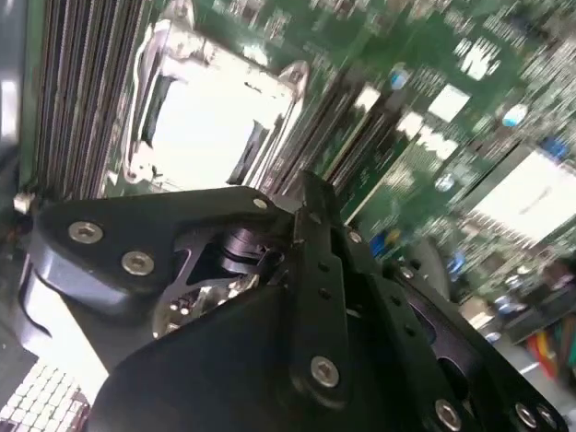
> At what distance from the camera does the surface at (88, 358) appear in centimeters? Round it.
About 7 cm from the camera.
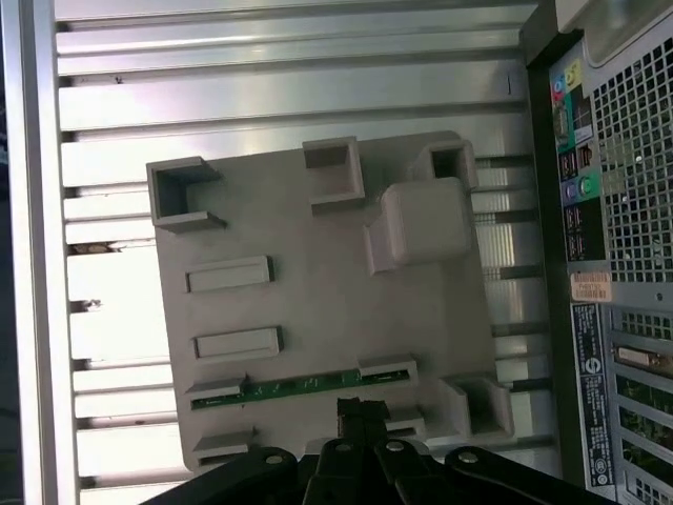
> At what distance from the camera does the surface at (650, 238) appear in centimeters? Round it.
About 20 cm from the camera.
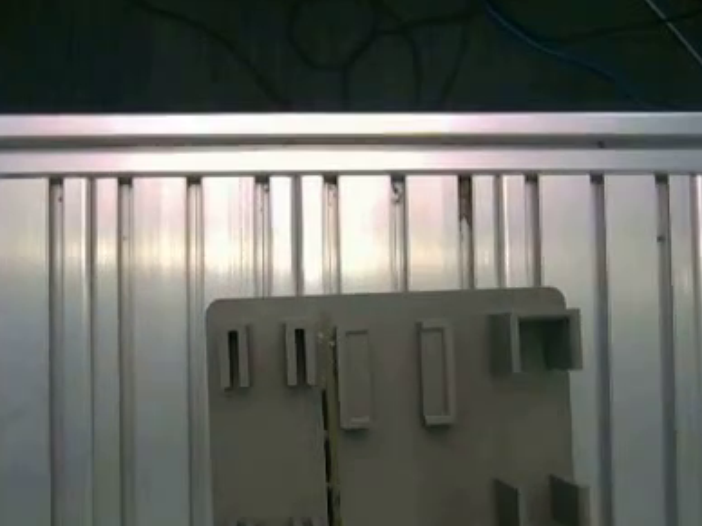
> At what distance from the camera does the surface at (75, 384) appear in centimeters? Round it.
About 39 cm from the camera.
